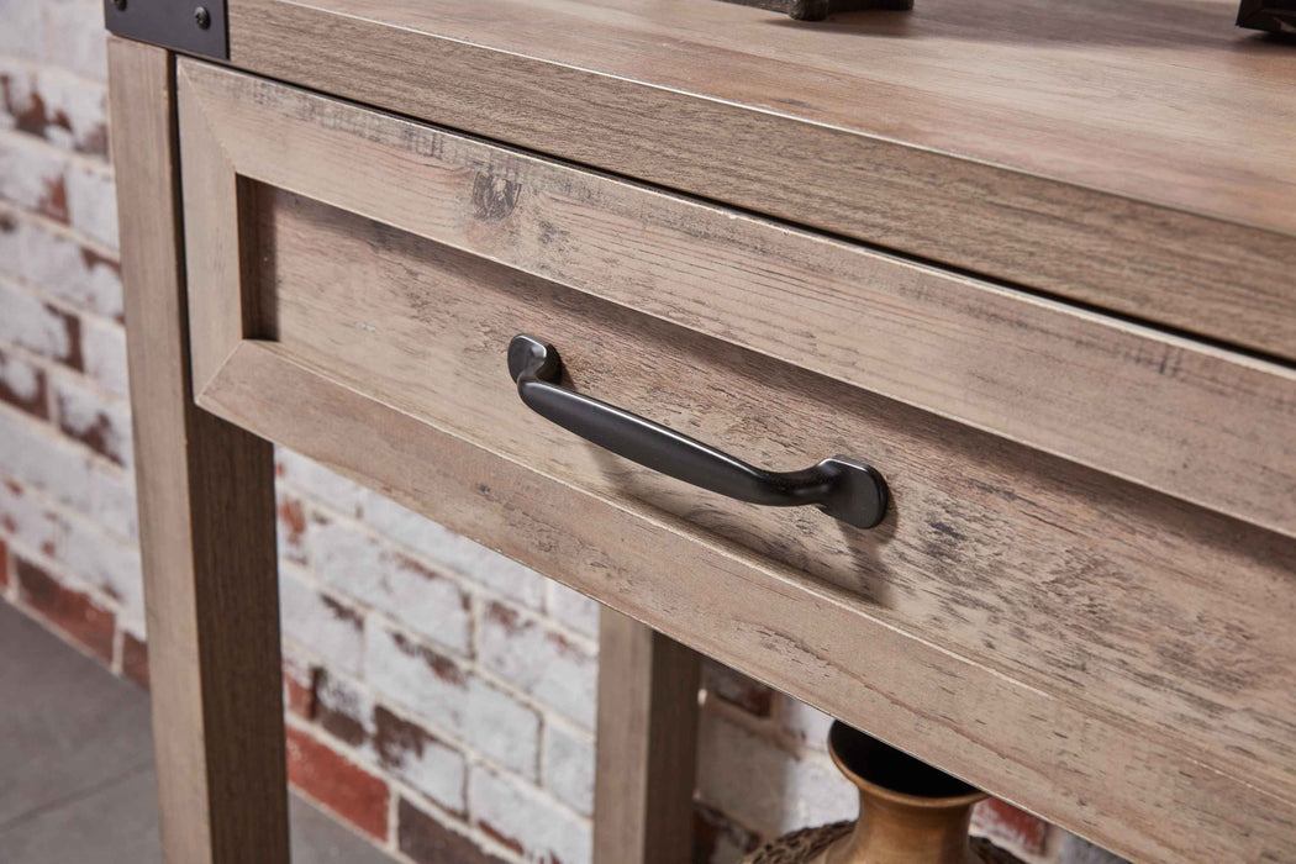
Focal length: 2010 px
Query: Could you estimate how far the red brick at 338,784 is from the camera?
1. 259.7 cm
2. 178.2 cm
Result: 2
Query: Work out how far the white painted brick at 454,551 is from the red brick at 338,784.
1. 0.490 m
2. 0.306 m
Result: 2
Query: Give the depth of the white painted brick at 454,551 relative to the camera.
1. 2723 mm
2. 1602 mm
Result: 2
